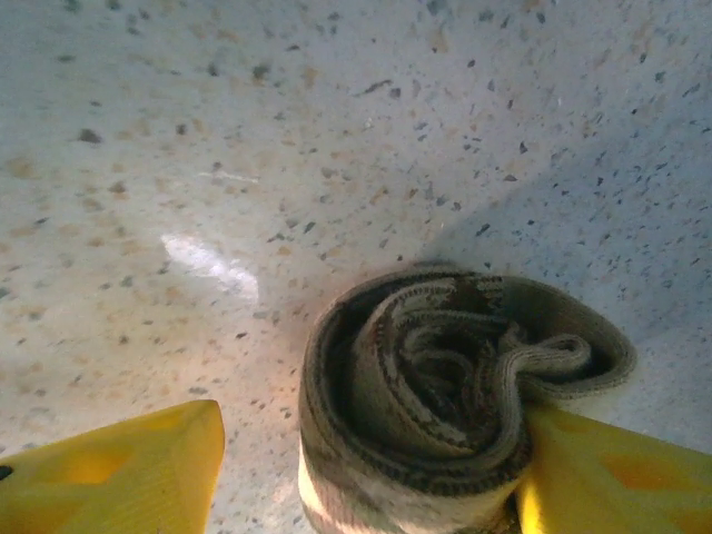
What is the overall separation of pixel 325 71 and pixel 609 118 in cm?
7.2

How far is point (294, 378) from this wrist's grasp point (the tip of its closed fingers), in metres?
0.03

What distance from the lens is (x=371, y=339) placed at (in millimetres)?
90

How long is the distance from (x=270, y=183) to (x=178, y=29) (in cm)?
2.9

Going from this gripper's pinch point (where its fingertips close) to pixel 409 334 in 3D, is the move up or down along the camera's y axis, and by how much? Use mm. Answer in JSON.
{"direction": "up", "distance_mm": 19}

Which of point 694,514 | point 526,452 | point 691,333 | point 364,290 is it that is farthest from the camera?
point 691,333

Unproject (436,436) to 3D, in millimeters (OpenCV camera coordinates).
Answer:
(14, 30, 76)

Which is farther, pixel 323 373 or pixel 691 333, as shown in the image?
pixel 691 333

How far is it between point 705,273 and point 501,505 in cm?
14.4

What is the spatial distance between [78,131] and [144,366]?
0.05 metres

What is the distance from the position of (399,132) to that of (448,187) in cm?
1.9

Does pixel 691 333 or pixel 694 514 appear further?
pixel 691 333

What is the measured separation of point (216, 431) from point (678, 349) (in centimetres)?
21.0

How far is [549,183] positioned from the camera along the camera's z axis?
10.9 cm

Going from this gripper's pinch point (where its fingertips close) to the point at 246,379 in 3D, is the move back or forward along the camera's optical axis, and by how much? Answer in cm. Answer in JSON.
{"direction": "forward", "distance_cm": 1.9}

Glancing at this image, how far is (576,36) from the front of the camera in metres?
0.09

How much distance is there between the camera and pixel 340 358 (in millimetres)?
96

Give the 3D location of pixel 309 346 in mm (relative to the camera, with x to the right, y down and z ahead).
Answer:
(-10, 18, 96)

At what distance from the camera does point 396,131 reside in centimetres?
8.6

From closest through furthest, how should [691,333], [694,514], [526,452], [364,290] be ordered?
[694,514]
[526,452]
[364,290]
[691,333]

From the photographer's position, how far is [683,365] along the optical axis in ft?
0.70

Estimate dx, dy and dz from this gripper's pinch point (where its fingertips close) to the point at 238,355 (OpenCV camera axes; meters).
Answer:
(-0.030, -0.012, 0.013)

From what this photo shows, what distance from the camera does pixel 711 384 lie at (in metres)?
0.24

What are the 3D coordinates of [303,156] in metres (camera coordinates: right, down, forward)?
(-0.010, -0.021, 0.082)

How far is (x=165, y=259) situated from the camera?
0.09 m

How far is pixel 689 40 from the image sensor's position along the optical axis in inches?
3.87

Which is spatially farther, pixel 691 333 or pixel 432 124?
pixel 691 333
